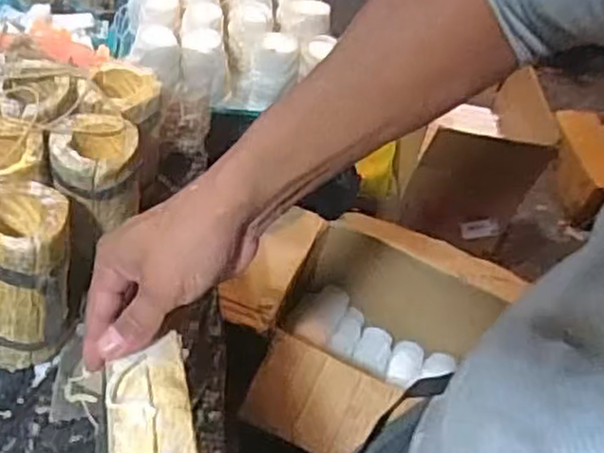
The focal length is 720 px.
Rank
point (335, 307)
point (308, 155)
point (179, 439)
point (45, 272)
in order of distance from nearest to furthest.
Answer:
point (179, 439) < point (308, 155) < point (45, 272) < point (335, 307)

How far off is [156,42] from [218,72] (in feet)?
0.323

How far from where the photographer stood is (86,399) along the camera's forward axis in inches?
25.23

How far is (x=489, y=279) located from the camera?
3.649 feet

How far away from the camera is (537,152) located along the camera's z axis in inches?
59.57

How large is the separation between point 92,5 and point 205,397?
77.3 cm

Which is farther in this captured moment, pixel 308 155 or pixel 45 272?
pixel 45 272

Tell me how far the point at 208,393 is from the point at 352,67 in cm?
36.7

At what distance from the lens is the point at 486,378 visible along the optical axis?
0.369 metres

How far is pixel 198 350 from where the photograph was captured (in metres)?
0.713

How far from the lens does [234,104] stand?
106.3 cm

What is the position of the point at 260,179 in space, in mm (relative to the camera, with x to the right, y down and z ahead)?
(-27, -29, 429)

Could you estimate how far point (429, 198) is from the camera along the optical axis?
155.2cm

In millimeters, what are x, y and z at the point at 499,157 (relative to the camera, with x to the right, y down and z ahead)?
(374, -141, 1505)

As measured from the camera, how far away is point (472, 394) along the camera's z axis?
1.232 feet

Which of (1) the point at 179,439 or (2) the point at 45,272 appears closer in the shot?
(1) the point at 179,439

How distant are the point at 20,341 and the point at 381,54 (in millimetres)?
414

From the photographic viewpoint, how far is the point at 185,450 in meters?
0.395

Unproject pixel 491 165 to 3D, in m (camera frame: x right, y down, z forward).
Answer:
(0.364, -0.126, 1.521)

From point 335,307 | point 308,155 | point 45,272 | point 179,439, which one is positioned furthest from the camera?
point 335,307

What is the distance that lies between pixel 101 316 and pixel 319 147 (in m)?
0.175

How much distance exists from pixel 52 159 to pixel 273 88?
44.5 centimetres
